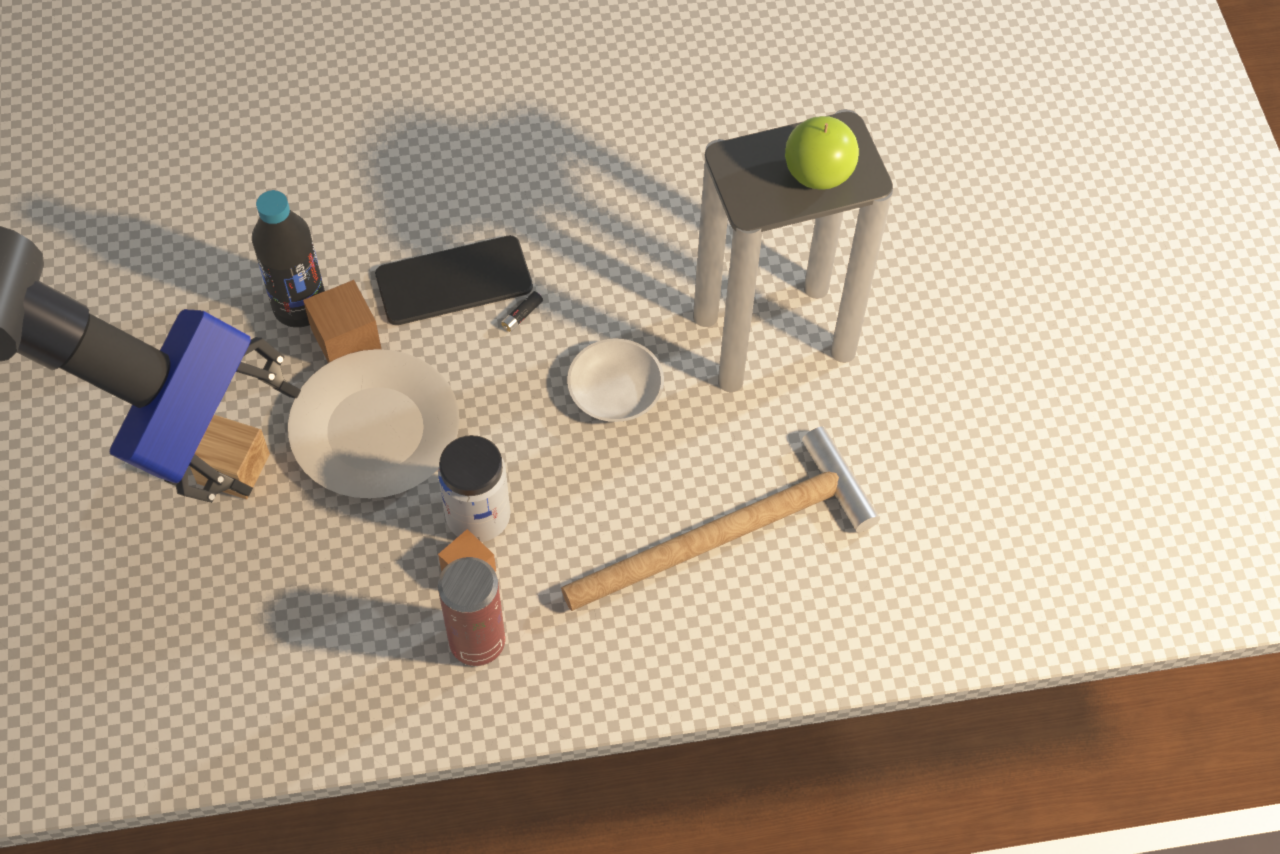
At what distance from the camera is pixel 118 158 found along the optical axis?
196.9 centimetres

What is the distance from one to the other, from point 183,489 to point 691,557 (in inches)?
21.16

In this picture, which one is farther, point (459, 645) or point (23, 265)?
point (459, 645)

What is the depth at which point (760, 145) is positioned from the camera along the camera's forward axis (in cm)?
164.0

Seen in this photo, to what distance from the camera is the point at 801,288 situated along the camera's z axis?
1.899 m

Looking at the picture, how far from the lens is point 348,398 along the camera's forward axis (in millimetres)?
1821

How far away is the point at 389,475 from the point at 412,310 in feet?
0.634

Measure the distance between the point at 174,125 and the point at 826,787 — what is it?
1.247m

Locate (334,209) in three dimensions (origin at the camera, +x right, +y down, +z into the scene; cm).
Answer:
(-32.8, -23.3, 194.0)

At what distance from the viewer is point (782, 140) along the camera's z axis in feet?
5.391

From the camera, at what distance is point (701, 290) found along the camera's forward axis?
5.963 ft

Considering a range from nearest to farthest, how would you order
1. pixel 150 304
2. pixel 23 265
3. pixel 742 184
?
pixel 23 265 → pixel 742 184 → pixel 150 304

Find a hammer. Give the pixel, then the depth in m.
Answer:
[738, 524], 1.736 m

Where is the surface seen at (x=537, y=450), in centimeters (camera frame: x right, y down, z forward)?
(-10.2, 2.3, 180.0)

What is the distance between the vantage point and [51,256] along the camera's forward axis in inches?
74.99

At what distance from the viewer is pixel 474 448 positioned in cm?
167.2

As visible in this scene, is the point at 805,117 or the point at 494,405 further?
the point at 805,117

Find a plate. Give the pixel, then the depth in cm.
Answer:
(373, 423), 180.7 cm

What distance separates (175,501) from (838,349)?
0.676 meters
